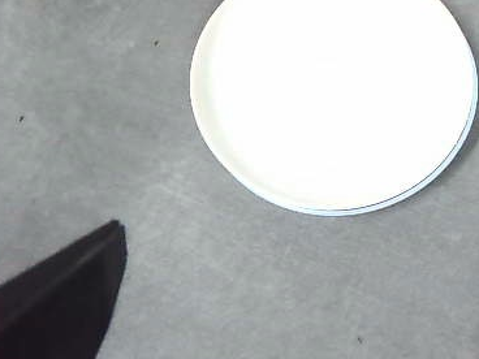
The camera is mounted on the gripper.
With respect to the gripper tips, the lateral displacement of the blue plate near 467,135 is 11.6cm right.
The axial distance from the jaws to the white plate near 333,81 is 31.9cm.
With respect to the gripper tips, the lateral displacement of the white plate near 333,81 is 2.1cm right.
